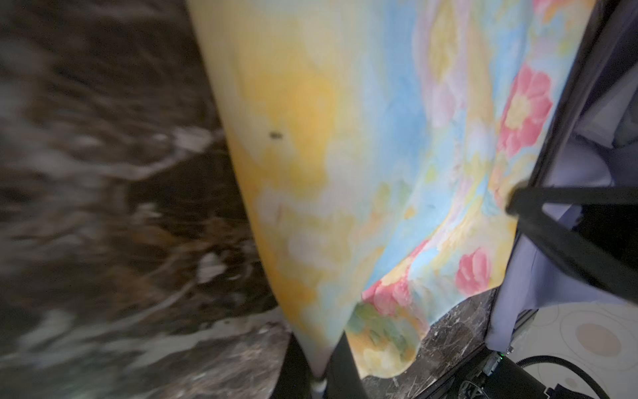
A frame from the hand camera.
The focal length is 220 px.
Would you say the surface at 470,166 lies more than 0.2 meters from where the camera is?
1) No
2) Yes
1)

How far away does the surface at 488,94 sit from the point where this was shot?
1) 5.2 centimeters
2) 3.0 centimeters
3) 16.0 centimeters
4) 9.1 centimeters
4)

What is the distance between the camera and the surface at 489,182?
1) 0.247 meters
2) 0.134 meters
2)

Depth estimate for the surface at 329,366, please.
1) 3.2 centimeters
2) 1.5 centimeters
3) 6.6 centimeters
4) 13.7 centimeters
3)

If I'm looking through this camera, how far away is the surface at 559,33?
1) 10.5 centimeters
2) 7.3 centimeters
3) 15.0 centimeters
1)

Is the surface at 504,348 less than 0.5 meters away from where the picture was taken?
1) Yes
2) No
1)

